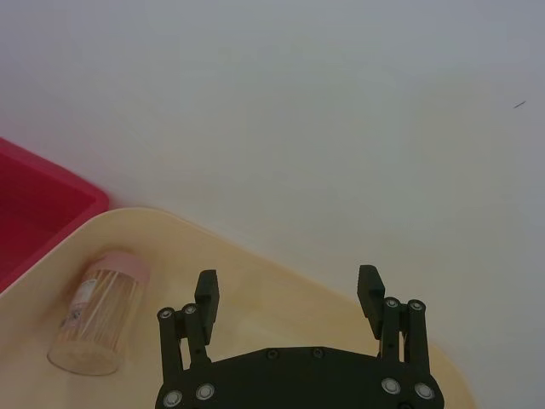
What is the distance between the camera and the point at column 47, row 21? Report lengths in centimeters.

About 24 cm.

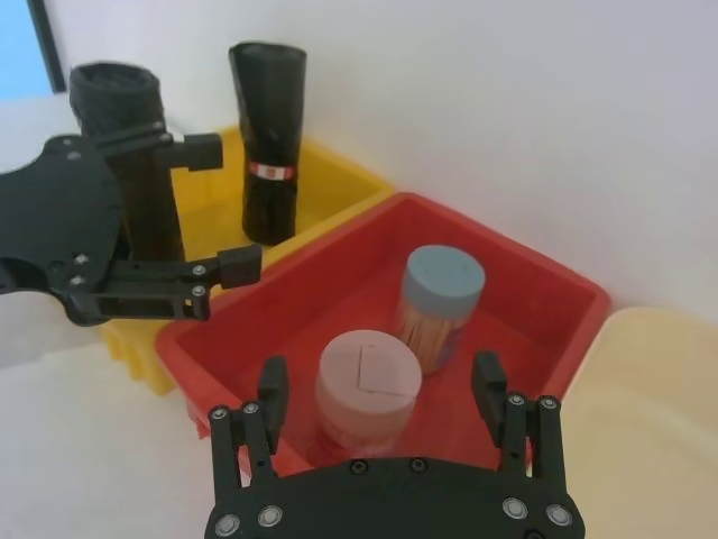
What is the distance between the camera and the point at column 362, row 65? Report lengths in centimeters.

About 36 cm.

